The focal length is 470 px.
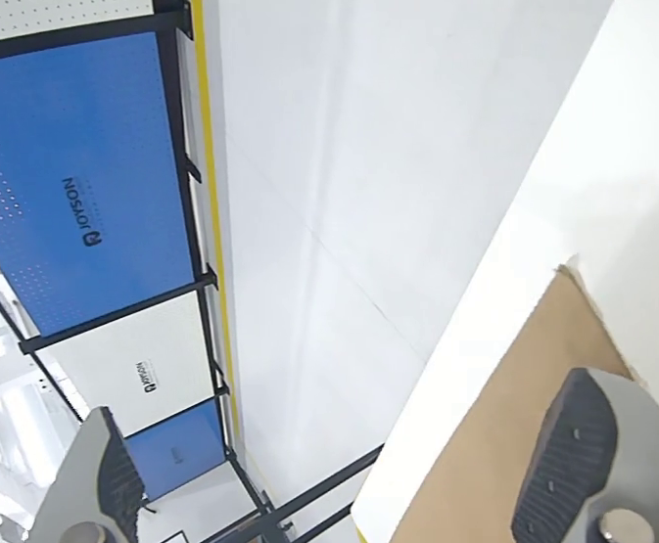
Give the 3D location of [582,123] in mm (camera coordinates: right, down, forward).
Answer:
(111, -65, 212)

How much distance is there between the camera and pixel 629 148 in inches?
7.78

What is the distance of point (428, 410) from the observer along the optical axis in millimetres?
413

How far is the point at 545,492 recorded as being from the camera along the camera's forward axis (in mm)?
86

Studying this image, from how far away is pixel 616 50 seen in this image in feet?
0.627

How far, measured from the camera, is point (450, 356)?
13.96 inches

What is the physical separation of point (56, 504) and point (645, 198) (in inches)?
9.04

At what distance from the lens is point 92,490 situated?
87mm

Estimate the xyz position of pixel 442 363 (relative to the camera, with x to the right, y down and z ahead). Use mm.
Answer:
(88, 76, 368)

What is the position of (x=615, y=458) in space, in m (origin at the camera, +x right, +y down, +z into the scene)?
(0.048, 0.031, 0.072)

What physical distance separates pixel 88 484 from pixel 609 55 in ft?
0.757

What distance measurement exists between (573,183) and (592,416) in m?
0.168

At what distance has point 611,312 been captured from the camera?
0.225m

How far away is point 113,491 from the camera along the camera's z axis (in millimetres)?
92

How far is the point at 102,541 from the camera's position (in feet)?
0.239
